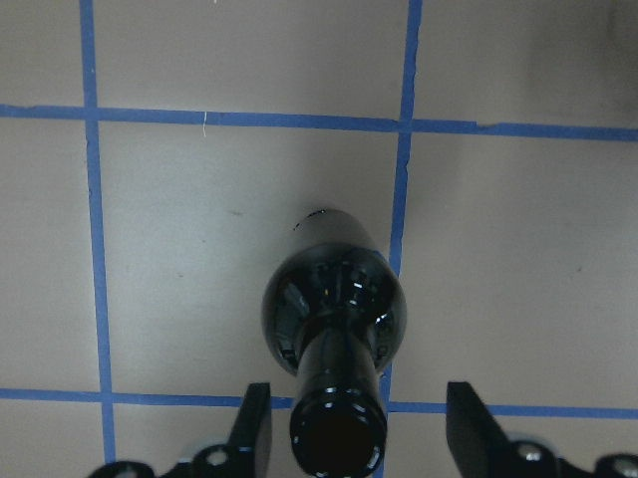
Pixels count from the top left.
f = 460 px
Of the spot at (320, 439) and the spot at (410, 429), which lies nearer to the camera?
the spot at (320, 439)
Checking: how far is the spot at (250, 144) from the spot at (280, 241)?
approximately 79 millimeters
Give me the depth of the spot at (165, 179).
approximately 362 millimeters
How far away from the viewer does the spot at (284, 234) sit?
approximately 371 millimeters
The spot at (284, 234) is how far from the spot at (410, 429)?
approximately 206 millimeters
